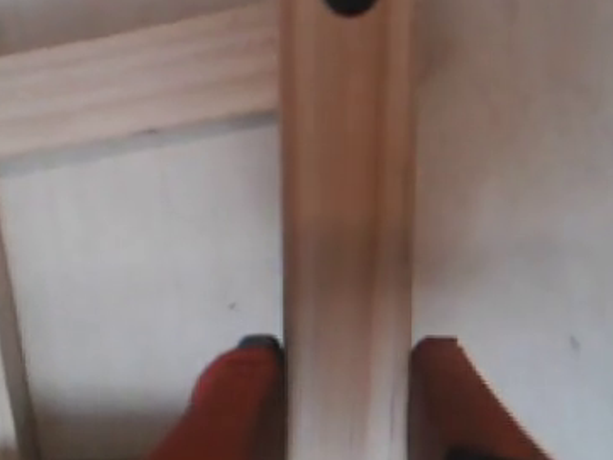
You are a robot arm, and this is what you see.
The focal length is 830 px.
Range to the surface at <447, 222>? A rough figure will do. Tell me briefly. Estimated at 0.14 metres.
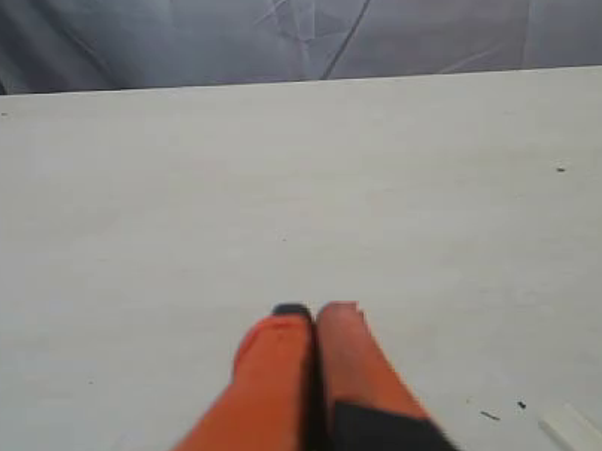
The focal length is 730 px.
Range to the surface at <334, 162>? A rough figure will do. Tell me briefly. Estimated at 0.56 metres.
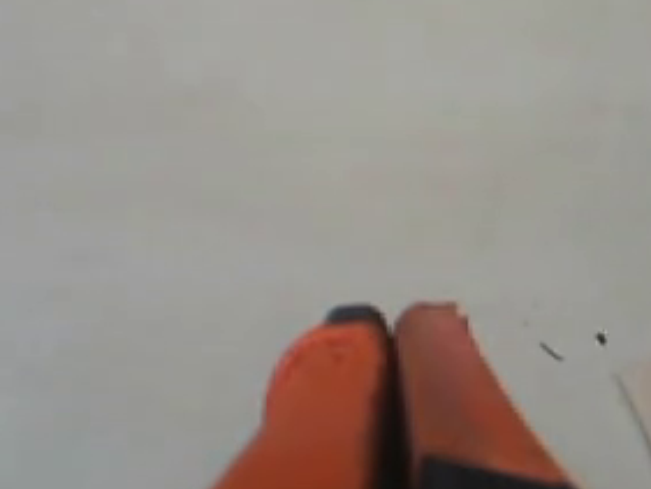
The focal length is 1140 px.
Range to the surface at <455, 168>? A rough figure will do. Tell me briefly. Estimated at 0.39 metres.
